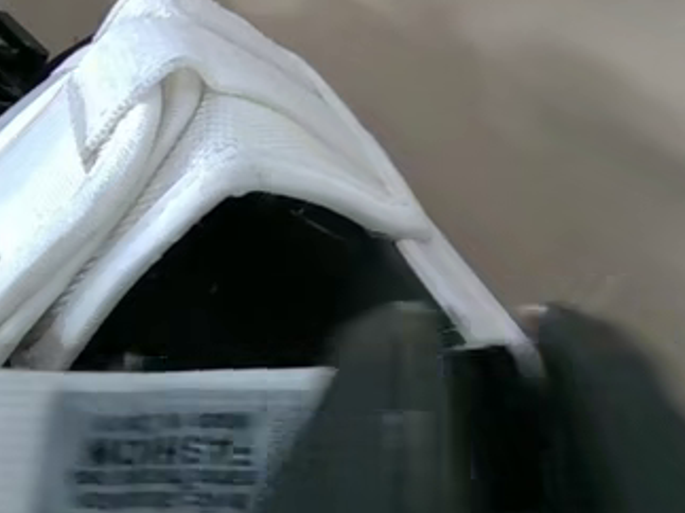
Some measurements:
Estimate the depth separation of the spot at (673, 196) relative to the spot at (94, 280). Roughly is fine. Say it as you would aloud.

Three centimetres.

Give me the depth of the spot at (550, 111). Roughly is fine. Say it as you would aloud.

Sixteen centimetres.

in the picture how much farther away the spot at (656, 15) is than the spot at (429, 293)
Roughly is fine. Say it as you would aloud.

Four centimetres.

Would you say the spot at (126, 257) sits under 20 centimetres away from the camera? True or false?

True.

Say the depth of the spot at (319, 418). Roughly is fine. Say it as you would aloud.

Seven centimetres.

